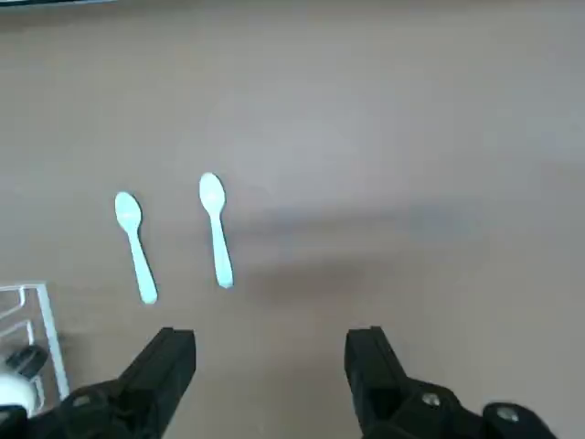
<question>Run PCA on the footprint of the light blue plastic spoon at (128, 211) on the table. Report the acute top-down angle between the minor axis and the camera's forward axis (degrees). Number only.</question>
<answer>80</answer>
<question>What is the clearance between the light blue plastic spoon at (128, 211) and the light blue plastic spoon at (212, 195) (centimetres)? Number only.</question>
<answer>8.4</answer>
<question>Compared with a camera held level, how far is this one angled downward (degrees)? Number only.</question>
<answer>85</answer>
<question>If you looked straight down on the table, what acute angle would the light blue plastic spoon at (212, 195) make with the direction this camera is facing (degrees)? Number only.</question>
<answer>11</answer>
